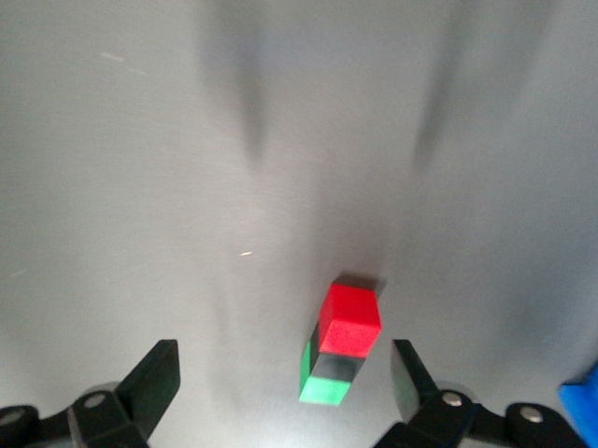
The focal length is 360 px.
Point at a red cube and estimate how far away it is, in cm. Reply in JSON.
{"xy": [349, 316], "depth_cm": 22.9}
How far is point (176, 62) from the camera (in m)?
0.179
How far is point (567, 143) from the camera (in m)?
0.200
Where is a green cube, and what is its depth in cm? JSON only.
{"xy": [320, 391], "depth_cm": 25.9}
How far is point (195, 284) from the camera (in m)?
0.261
